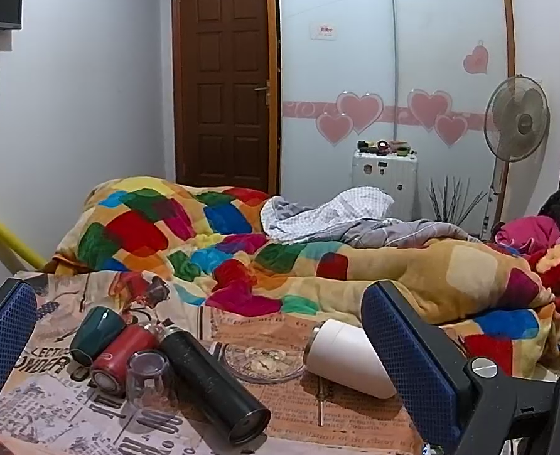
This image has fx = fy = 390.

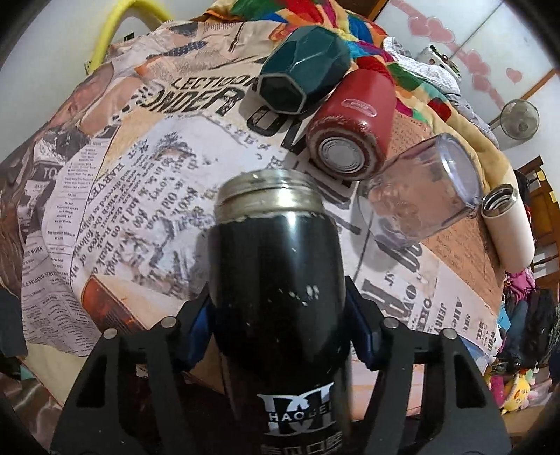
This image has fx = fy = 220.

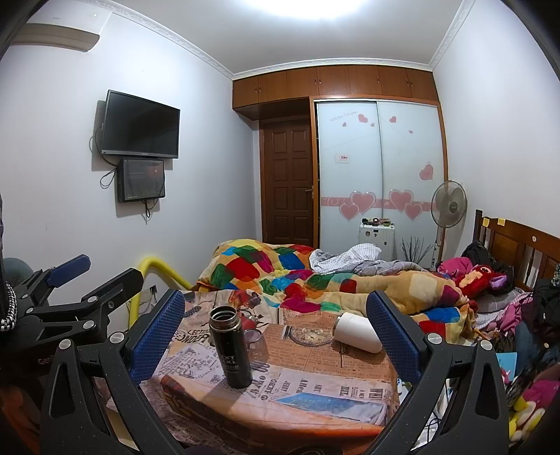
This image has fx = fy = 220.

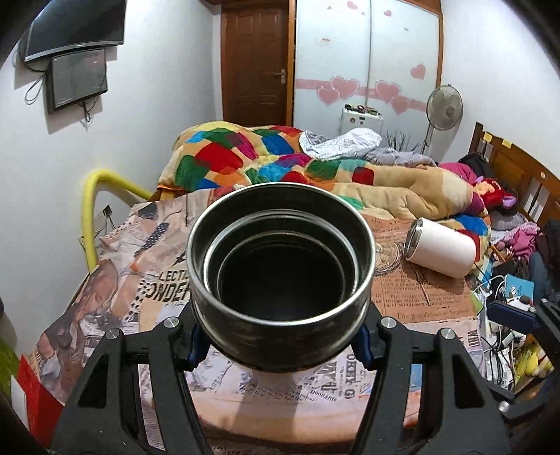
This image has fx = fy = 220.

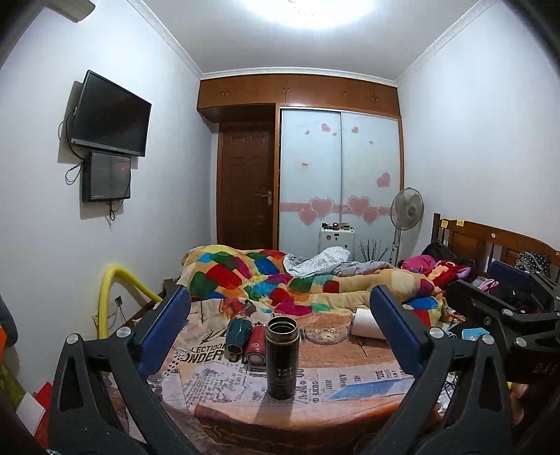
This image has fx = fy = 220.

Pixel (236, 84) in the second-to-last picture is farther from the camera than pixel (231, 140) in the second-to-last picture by 1.5 metres.
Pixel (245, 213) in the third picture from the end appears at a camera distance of 3.0 metres.
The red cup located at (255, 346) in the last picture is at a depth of 0.5 metres.
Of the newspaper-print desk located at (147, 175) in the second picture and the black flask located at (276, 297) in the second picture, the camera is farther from the newspaper-print desk.
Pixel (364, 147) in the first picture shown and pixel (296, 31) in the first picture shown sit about 0.8 metres from each other.
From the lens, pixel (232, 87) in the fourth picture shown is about 2.3 metres away.
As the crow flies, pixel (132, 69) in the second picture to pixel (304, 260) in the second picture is 0.4 metres.
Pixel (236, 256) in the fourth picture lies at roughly 0.1 metres from the camera.
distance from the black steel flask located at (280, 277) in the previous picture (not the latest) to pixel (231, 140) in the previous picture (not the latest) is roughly 0.8 metres
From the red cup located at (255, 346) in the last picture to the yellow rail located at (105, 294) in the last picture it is 1.1 metres.
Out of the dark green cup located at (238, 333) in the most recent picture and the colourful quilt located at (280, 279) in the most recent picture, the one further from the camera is the colourful quilt.
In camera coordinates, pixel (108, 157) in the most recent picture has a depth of 0.9 metres.
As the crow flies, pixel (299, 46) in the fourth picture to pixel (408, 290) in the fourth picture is 2.1 metres.
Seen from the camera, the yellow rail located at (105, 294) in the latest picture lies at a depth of 0.9 metres.
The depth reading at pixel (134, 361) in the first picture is 0.4 metres.
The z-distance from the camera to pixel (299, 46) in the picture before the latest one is 1.5 metres.
